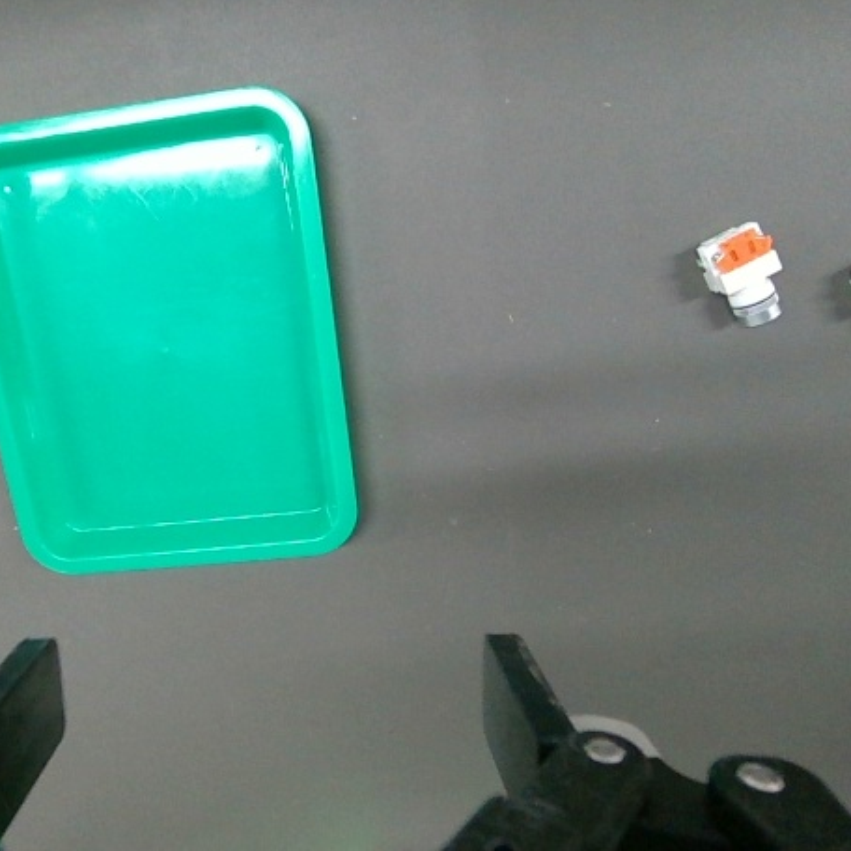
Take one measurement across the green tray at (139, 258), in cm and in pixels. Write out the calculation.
True size ≈ 33.2 cm
Edges: (115, 108), (181, 565)
Size in pixels = √((181 - 115)² + (565 - 108)²) = 462 px
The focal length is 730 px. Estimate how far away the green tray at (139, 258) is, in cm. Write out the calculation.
Depth = focal length × true size / size in pixels = 730 × 33.2 / 462 = 52.5 cm
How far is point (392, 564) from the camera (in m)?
0.573
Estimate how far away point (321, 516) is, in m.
0.556
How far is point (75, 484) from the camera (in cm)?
57.7
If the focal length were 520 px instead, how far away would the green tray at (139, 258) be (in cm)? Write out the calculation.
Depth = focal length × true size / size in pixels = 520 × 33.2 / 462 = 37.4 cm
